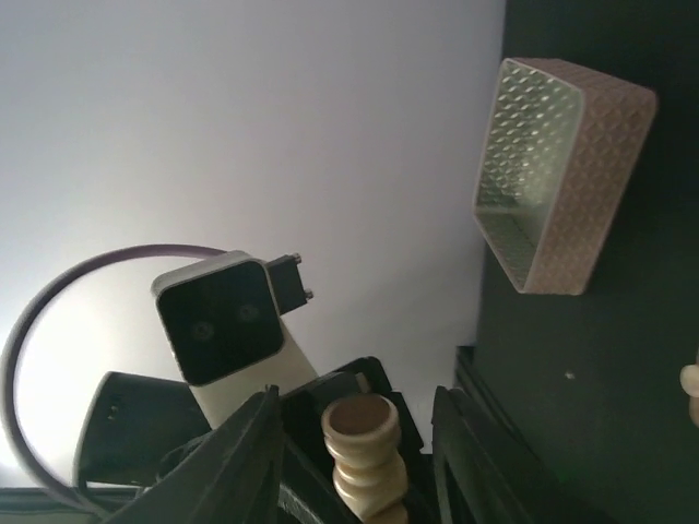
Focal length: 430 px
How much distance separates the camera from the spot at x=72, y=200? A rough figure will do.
Along the camera's viewing axis, the spot at x=72, y=200 is 66 centimeters out.
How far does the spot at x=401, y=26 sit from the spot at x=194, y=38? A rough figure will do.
The estimated distance from the spot at x=401, y=26 to the spot at x=194, y=38 is 30 centimeters.
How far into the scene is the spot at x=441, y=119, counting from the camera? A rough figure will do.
The distance from the camera to the spot at x=441, y=119 comes out to 64 centimeters.
